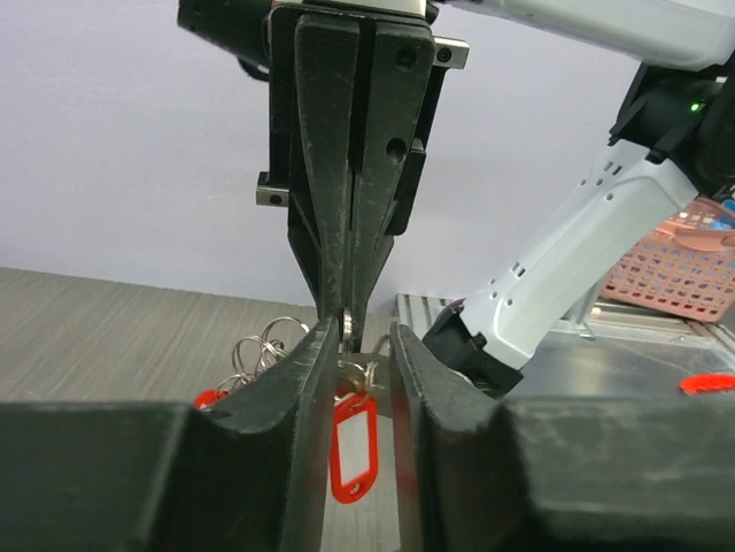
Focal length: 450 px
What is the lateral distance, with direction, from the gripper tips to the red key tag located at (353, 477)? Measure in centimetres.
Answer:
left 0.2 centimeters
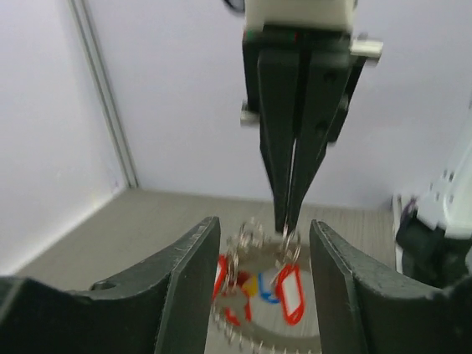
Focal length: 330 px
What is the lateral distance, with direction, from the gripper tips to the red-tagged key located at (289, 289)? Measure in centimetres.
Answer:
right 1.7 centimeters
